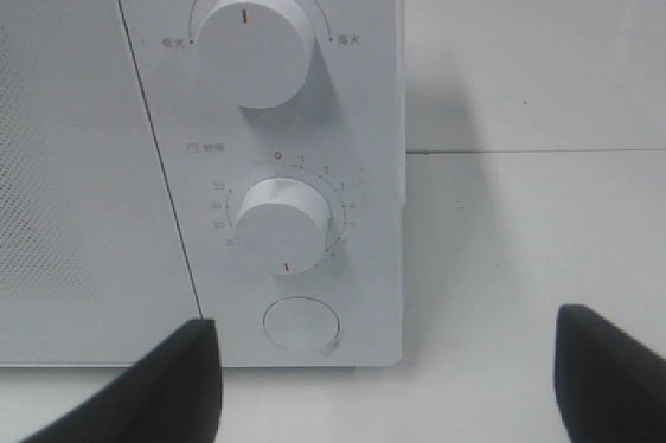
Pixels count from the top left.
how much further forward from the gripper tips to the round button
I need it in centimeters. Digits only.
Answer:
13.7
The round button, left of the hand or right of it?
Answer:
left
